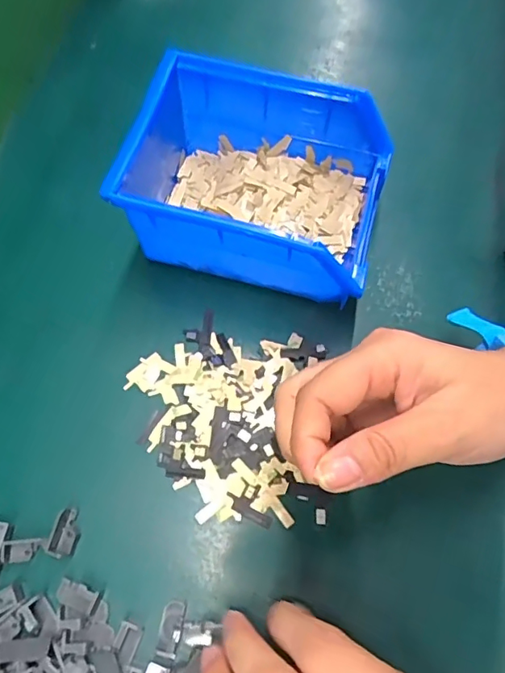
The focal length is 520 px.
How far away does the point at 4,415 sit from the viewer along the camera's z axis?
11.40 inches

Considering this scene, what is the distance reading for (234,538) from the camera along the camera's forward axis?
0.26m

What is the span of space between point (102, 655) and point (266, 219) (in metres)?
0.24

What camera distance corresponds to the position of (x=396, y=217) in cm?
34.3

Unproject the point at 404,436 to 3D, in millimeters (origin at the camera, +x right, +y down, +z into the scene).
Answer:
(57, 38, 195)

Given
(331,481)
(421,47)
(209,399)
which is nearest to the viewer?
(331,481)

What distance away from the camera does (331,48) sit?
0.41 metres

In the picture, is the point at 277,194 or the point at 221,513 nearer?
the point at 221,513

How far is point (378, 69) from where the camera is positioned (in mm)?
408

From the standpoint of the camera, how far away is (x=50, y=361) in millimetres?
301

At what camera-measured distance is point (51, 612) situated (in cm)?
24.4

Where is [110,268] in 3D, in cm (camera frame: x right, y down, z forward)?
(-8.6, -4.2, 31.5)

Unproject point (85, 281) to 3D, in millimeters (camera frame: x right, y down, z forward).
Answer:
(-100, -33, 310)

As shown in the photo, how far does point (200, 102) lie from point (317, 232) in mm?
107

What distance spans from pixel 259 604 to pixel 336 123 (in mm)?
263

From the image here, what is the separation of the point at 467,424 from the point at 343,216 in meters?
0.16

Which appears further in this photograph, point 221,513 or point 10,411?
point 10,411

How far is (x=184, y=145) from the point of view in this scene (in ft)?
1.14

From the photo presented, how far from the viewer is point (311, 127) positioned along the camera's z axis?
31.0 centimetres

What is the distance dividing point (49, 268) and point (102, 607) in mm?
187

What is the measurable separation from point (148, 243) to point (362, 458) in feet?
0.57

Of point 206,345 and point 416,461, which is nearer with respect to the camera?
point 416,461

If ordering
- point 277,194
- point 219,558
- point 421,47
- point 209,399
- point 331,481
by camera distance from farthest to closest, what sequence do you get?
point 421,47, point 277,194, point 209,399, point 219,558, point 331,481
